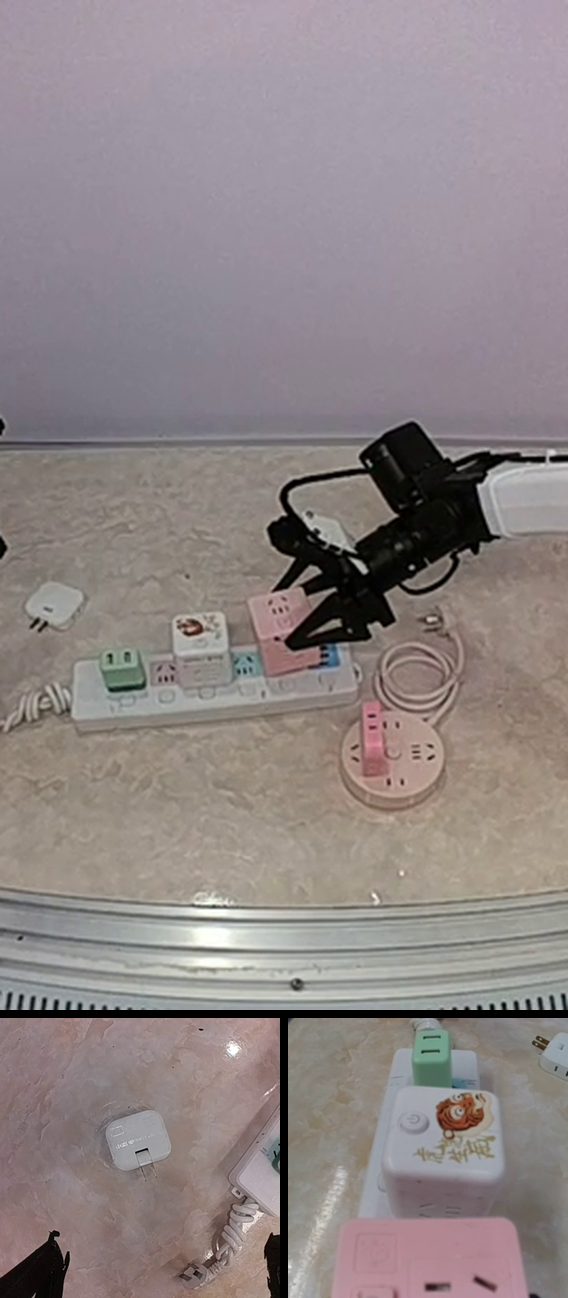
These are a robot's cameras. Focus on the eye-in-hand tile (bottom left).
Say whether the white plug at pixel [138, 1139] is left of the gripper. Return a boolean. True
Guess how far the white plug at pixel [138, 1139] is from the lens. Approximately 26.0 cm.
